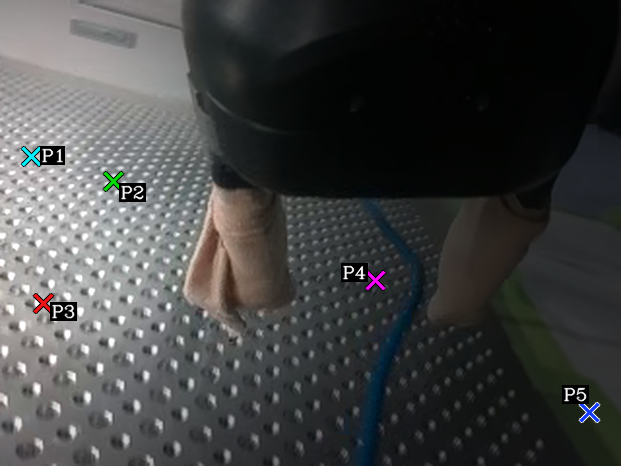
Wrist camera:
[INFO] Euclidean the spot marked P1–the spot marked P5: 43 centimeters
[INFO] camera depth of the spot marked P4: 42 centimeters
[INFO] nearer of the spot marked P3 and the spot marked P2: the spot marked P3
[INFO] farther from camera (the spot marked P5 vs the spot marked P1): the spot marked P1
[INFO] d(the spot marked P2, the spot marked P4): 21 centimeters
